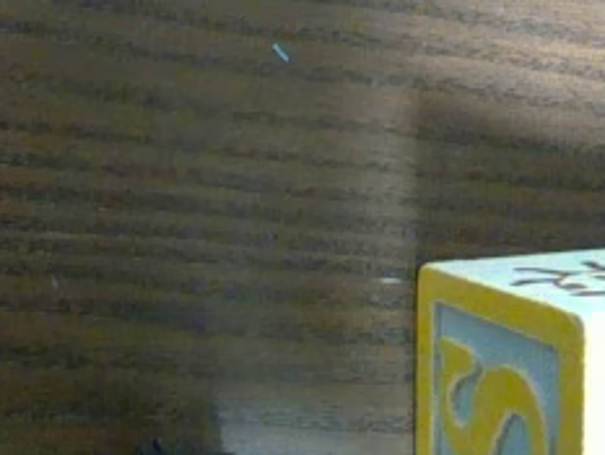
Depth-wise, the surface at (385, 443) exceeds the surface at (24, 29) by 2.3 centimeters.
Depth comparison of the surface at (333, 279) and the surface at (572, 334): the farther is the surface at (333, 279).
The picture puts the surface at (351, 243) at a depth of 10.3 centimeters.
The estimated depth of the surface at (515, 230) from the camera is 11.2 centimeters.
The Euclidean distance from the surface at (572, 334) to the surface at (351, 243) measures 3.0 centimeters.
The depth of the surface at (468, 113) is 10.7 centimeters.
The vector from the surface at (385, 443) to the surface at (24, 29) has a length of 6.6 centimeters.
